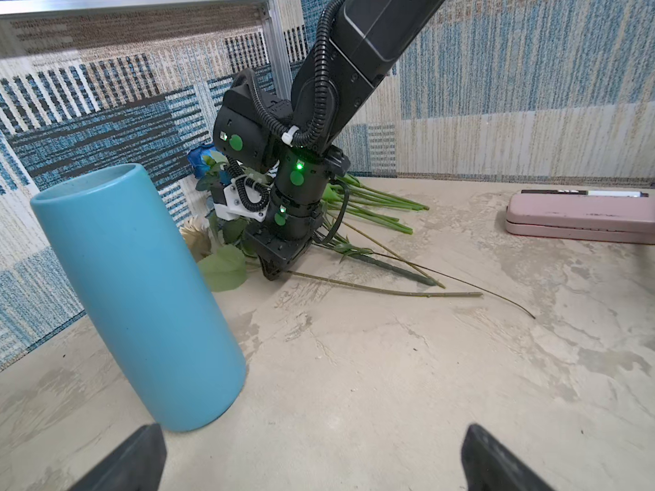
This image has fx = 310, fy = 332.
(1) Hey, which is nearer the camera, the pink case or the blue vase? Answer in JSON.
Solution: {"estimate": "blue vase"}
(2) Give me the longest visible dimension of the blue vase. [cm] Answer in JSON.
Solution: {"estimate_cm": 22.3}
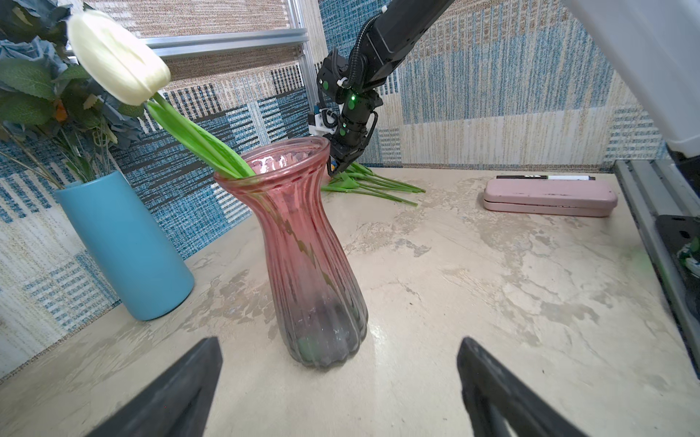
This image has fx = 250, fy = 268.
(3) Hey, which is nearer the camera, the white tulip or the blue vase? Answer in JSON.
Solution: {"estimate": "white tulip"}
